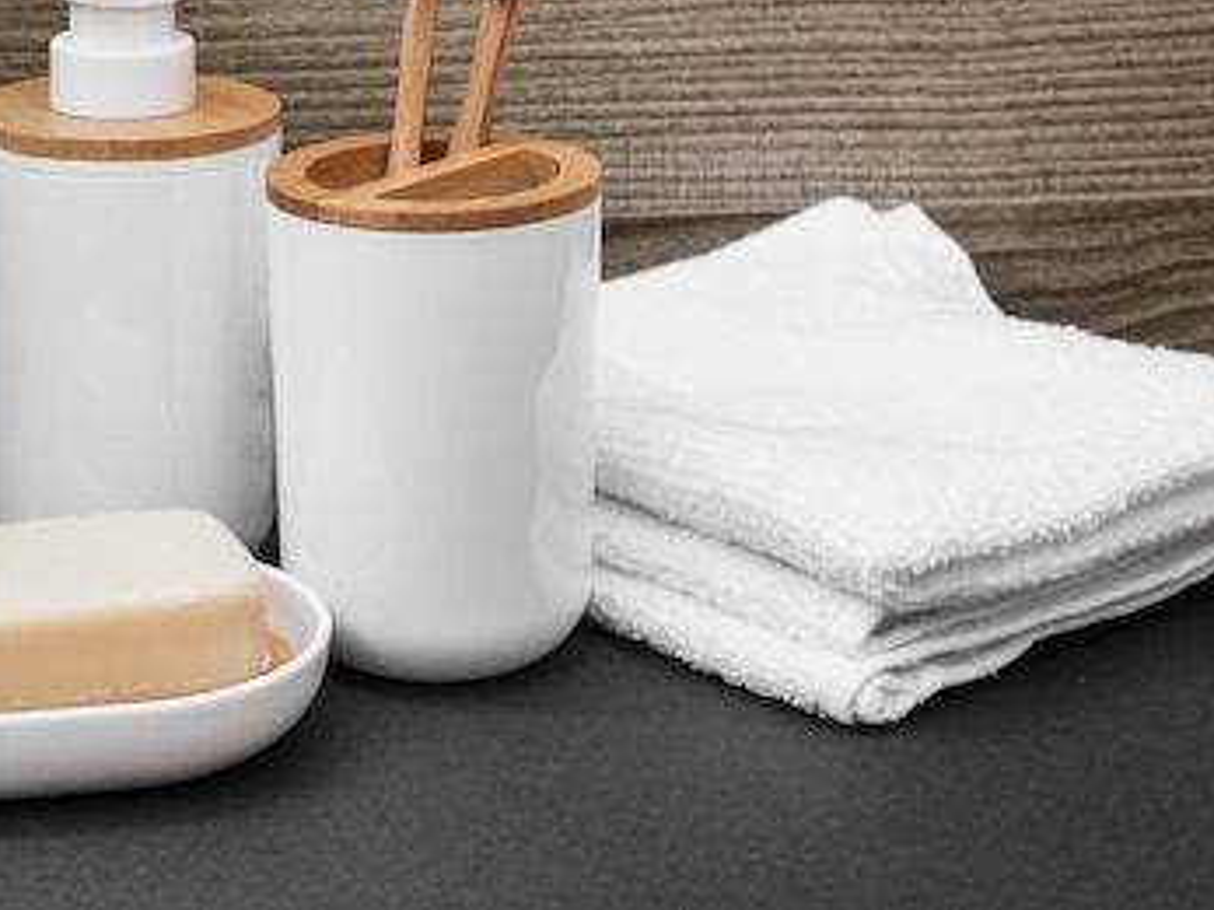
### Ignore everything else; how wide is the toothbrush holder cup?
7.1 centimetres.

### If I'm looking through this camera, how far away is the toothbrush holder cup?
88.2 centimetres.

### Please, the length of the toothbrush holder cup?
11.8 centimetres.

